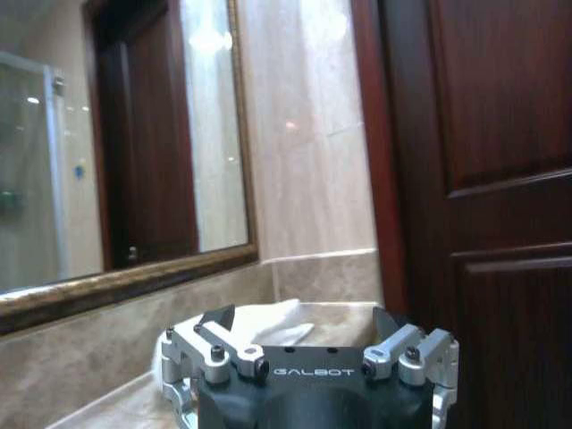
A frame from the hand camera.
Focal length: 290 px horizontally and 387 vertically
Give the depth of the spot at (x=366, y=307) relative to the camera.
Estimated at 85.9 centimeters.
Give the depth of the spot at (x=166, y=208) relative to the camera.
Estimated at 149.5 centimeters.
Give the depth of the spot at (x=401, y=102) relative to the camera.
Estimated at 93.6 centimeters.
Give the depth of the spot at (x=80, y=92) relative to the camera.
Estimated at 168.1 centimeters.
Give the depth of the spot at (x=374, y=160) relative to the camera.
Estimated at 86.1 centimeters.
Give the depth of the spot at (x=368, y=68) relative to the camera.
Estimated at 86.7 centimeters.
